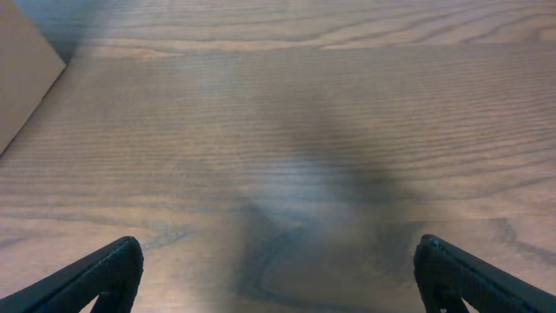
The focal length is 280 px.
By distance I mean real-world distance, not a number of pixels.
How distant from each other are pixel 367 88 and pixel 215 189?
16.1 cm

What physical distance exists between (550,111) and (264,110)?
243 mm

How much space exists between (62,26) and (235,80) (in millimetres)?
220

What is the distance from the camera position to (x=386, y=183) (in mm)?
207

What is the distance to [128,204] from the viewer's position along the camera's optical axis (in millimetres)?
202

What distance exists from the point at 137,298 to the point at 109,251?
11.7 cm

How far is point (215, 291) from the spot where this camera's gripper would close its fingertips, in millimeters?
99

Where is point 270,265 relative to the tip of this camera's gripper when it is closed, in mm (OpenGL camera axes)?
(-3, -36, -85)

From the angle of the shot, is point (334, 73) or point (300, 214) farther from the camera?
point (334, 73)

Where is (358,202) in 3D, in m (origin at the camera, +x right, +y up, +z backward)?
(0.059, -0.033, -0.200)

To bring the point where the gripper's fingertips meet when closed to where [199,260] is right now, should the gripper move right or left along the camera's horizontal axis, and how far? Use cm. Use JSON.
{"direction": "left", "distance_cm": 4.9}

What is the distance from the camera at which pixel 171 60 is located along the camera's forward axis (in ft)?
0.92

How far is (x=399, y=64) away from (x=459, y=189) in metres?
0.13

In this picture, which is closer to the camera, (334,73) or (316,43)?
(334,73)

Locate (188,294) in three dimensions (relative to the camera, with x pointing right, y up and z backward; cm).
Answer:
(-5.3, -8.5, -17.2)

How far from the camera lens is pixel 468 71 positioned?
0.863ft

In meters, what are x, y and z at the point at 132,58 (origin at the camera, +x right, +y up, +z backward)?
(-0.144, 0.098, -0.283)

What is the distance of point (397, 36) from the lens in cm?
29.1

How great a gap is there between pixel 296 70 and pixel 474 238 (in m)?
0.19

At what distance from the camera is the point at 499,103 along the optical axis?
0.796ft

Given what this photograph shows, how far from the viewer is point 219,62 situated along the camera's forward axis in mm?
277

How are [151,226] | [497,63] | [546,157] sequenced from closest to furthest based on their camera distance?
[151,226], [546,157], [497,63]

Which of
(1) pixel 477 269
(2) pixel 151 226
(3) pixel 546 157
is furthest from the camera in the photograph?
(3) pixel 546 157

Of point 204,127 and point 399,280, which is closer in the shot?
point 399,280

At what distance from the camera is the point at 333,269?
0.582 feet

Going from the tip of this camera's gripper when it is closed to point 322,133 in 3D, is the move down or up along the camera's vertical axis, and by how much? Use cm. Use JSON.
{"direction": "up", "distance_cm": 5.3}

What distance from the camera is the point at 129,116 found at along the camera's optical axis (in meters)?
0.24
